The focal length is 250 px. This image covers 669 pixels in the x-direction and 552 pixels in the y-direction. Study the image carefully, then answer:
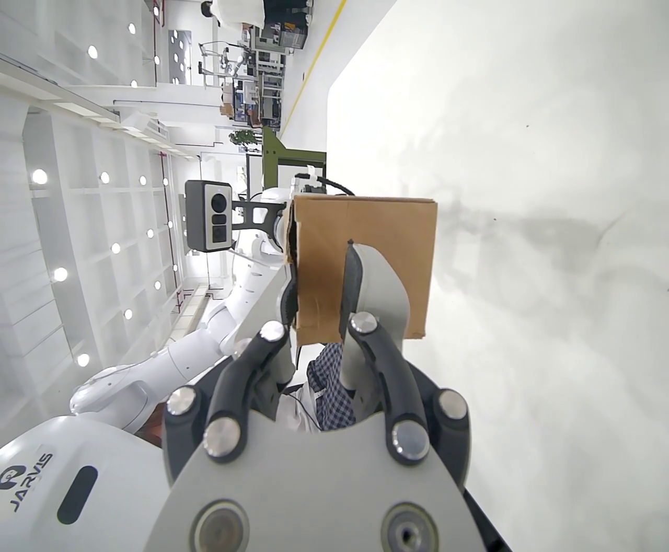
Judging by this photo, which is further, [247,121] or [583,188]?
[247,121]

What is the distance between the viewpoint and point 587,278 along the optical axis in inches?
6.00

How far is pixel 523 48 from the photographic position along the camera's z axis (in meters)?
0.179

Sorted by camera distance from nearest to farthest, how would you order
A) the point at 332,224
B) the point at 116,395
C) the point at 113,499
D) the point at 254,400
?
1. the point at 254,400
2. the point at 332,224
3. the point at 113,499
4. the point at 116,395

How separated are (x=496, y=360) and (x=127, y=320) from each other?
612.0 centimetres

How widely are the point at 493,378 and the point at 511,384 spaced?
2.0cm

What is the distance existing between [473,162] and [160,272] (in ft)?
22.277

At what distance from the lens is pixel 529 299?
0.193 meters

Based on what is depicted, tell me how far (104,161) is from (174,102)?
1.708m

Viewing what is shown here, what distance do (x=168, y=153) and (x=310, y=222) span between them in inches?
285.16

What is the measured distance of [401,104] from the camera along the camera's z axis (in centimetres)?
34.5

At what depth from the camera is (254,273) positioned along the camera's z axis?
16.89 inches

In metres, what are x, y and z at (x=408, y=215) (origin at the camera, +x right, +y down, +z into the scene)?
(0.044, -0.025, 0.140)

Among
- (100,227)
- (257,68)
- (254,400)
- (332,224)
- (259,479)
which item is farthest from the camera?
(100,227)

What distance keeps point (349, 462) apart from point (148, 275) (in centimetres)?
655.9

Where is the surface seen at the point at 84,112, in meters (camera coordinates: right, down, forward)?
(-3.596, -2.133, 3.278)

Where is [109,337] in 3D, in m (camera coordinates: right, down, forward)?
(-3.915, 1.381, 4.119)

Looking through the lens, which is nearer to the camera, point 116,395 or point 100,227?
point 116,395

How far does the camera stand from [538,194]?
0.182 meters

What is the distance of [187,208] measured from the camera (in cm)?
22.7

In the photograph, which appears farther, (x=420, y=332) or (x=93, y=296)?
(x=93, y=296)

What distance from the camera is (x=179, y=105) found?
384.3cm

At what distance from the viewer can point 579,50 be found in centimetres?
14.3
